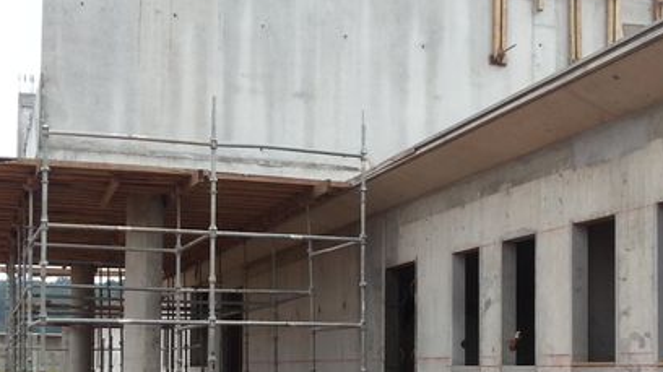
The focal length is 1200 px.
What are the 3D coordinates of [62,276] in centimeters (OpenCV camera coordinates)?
(-688, 233, 3088)

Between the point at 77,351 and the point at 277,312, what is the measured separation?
17.0 ft

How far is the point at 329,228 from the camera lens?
18.2 m

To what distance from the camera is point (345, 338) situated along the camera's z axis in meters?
17.5

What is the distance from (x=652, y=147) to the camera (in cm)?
1027

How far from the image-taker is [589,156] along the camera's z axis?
11268 millimetres

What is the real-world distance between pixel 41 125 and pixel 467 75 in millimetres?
7967

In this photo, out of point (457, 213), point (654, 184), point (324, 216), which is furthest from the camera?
point (324, 216)

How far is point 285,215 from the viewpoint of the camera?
17461 millimetres

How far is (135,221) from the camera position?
53.3 ft

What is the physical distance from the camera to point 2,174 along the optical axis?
1461 cm

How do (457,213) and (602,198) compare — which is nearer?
(602,198)

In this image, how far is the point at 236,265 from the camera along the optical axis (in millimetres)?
24173

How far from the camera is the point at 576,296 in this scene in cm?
1148

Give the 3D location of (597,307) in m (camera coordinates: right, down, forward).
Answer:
(2.74, 1.26, 12.38)

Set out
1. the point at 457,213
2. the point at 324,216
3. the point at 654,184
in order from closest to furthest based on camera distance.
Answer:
the point at 654,184 → the point at 457,213 → the point at 324,216

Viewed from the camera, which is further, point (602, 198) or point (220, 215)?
point (220, 215)

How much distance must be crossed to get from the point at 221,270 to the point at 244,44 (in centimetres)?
835

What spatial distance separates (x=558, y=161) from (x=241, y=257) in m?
12.3

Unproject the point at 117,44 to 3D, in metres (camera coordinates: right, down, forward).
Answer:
(-3.07, -2.03, 17.36)

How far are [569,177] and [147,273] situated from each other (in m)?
6.78

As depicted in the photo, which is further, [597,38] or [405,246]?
[597,38]

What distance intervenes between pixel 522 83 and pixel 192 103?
5746 mm
